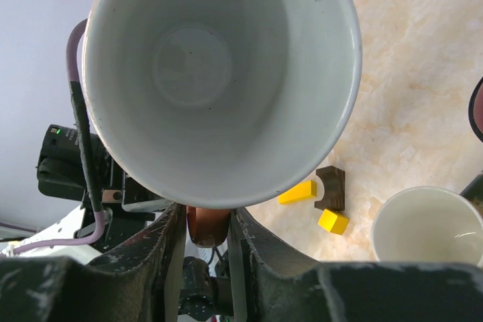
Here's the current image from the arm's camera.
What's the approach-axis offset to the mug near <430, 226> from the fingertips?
4.4 centimetres.
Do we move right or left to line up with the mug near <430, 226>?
Right.
